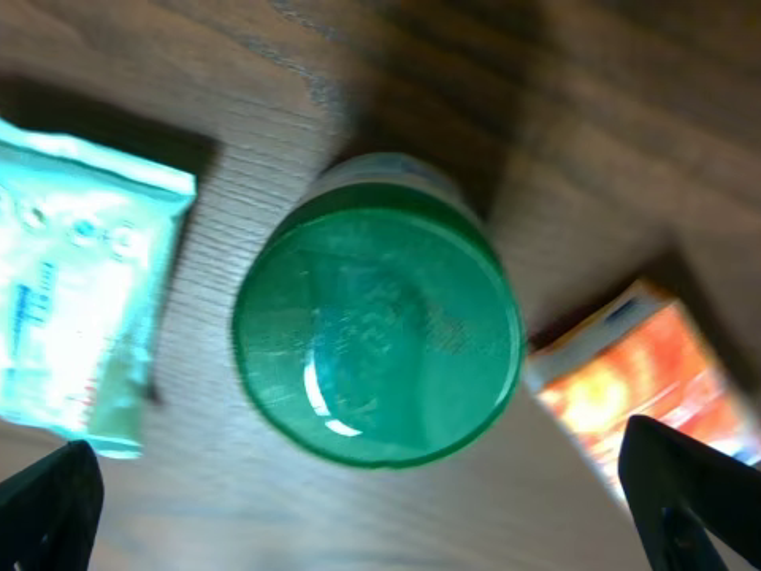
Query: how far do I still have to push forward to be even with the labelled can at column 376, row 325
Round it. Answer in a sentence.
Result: The forward distance from the fingertips along the gripper's axis to the labelled can at column 376, row 325 is 2 cm.
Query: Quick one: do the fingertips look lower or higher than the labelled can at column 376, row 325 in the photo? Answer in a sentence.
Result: In the photo, the fingertips appear lower than the labelled can at column 376, row 325.
